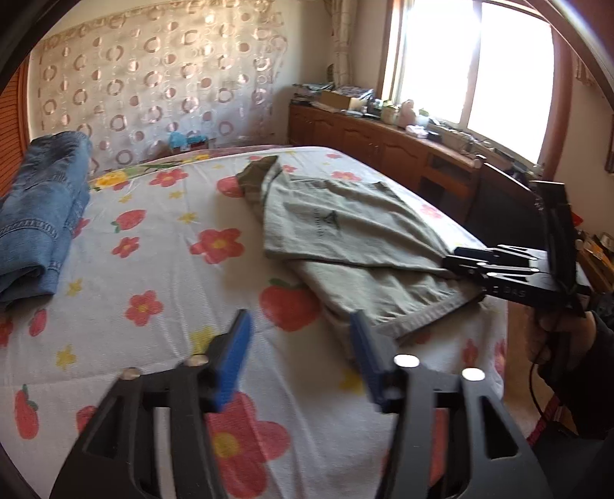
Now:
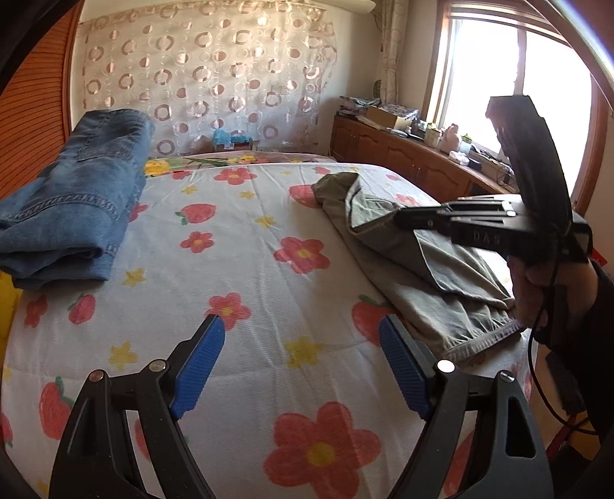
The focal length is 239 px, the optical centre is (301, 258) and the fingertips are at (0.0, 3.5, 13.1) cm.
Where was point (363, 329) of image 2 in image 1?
[271, 314]
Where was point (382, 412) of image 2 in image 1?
[289, 402]
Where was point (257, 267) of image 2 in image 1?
[173, 263]
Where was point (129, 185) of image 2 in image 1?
[64, 204]
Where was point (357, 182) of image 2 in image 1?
[277, 164]
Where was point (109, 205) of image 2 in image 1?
[47, 226]
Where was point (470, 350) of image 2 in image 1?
[401, 328]
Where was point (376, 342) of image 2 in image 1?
[287, 328]
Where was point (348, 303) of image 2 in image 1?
[257, 288]
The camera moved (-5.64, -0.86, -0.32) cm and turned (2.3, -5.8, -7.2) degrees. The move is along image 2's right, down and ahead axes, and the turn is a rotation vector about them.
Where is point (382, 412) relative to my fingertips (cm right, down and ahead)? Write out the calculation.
Same point in image 1: (289, 402)
Lens distortion: too large to triangulate
Depth by eye ≈ 12.1 cm
Right of the camera ≈ 5.1 cm
Down from the camera ≈ 9.7 cm
From the fingertips = (right, down, depth) − fingertips = (5.1, 9.7, 12.1) − (0.0, 3.5, 13.1) = (5.1, 6.2, -1.0) cm
If I closed now, would that point be between the fingertips? no
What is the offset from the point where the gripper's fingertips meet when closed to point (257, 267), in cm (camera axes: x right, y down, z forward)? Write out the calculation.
Same point in image 1: (173, 263)
Lens distortion: too large to triangulate
Depth by eye ≈ 20.4 cm
Right of the camera = (x − centre x) × depth / focal length = (257 − 301) × 20.4 / 239 = -3.8 cm
Down from the camera = (y − centre y) × depth / focal length = (267 − 258) × 20.4 / 239 = 0.8 cm
From the fingertips = (right, down, depth) − fingertips = (-3.8, 0.8, 20.4) − (0.0, 3.5, 13.1) = (-3.8, -2.7, 7.3) cm
If I closed now, would that point be between the fingertips? no
